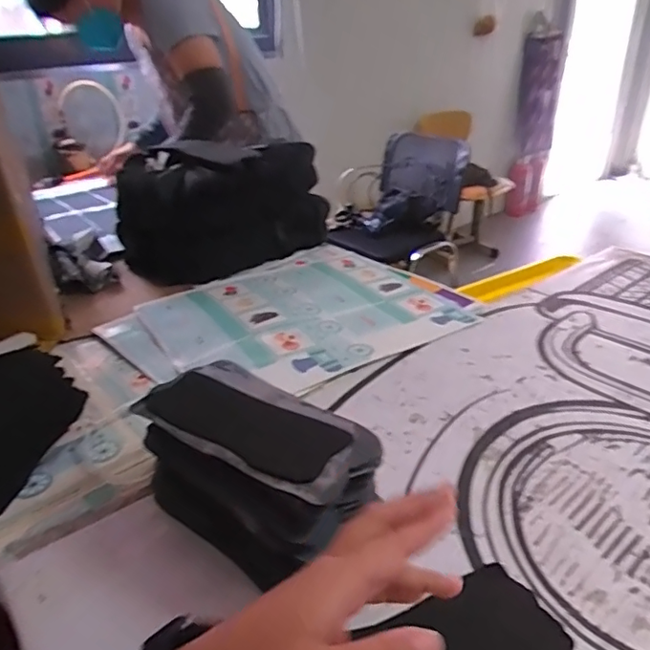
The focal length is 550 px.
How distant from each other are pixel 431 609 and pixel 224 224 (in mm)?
769

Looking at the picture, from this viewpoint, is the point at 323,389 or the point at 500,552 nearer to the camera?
the point at 500,552

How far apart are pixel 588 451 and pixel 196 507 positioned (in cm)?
44.1

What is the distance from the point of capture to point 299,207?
112.3 cm

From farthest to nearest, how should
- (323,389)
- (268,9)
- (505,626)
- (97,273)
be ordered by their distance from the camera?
(268,9) > (97,273) > (323,389) > (505,626)

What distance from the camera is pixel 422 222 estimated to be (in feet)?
7.113

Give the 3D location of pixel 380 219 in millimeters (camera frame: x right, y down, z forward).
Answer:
(221, -418, 2157)

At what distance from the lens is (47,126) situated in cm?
170.6

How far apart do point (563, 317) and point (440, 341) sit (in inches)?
9.05

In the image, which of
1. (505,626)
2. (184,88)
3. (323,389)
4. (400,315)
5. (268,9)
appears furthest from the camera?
(268,9)

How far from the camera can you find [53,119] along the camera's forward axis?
1.681 metres

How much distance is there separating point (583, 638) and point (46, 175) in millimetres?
1799

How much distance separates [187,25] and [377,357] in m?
0.985

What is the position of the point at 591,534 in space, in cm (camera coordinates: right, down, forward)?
(25.6, 20.1, 52.4)

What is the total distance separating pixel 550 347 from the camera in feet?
2.674

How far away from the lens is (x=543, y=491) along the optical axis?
571mm

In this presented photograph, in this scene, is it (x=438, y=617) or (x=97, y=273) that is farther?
(x=97, y=273)

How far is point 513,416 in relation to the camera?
67.5cm

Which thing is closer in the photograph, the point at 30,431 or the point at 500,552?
the point at 500,552

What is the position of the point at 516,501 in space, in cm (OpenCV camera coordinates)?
(19.7, 18.2, 56.2)

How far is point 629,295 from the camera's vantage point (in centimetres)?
97.0

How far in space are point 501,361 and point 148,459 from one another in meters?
0.492

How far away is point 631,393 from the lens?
0.722 meters
